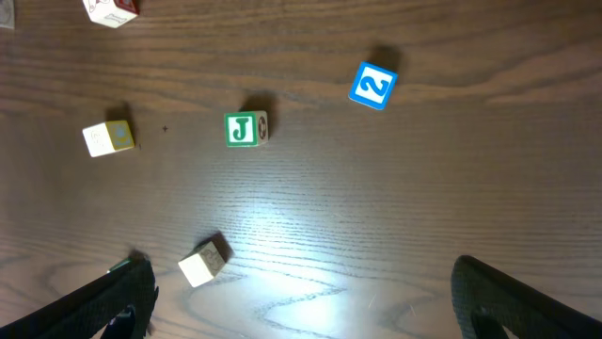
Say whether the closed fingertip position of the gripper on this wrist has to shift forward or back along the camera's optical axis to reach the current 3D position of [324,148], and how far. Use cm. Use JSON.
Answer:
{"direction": "forward", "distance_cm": 19.0}

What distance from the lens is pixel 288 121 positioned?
287 mm

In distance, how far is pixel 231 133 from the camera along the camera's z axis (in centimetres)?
26.9

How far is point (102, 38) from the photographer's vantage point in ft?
1.024

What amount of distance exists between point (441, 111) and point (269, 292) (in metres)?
0.248

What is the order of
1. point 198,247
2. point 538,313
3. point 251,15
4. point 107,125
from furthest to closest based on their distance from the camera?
point 198,247
point 107,125
point 251,15
point 538,313

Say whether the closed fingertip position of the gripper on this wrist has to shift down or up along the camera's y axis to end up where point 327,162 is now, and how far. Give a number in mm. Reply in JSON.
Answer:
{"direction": "up", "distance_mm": 40}

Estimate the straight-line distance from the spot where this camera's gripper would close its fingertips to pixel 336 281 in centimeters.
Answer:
23.2

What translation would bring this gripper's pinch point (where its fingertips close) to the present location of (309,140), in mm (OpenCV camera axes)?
(11, -60, 191)

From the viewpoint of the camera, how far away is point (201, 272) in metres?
0.307

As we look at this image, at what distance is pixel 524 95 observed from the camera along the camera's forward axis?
9.45 inches

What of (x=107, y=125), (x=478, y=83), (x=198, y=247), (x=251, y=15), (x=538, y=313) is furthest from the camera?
(x=198, y=247)

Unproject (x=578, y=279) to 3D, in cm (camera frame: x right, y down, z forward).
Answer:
(23.9, 9.5, 25.8)

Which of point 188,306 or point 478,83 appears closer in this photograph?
point 478,83

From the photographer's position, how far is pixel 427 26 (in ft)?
0.806

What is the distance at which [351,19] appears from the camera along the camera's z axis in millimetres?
257

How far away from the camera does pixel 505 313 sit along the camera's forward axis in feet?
0.224

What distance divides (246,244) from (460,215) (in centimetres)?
20.9

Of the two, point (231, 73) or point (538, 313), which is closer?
point (538, 313)

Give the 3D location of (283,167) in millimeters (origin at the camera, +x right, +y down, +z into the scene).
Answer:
(-14, -1, 297)

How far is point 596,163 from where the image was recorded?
239 millimetres

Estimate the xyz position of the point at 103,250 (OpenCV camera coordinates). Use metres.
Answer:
(-0.237, 0.100, 0.370)

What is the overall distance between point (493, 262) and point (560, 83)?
15.7 centimetres

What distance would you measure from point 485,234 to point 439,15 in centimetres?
19.0

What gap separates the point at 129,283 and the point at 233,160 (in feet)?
0.751

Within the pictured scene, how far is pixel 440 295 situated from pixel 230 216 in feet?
0.722

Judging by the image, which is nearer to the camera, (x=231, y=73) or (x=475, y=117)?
(x=475, y=117)
